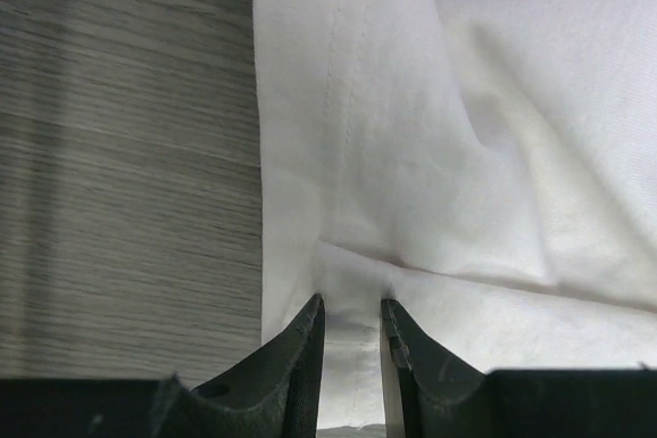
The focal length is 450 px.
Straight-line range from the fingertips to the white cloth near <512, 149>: 7.1 cm.
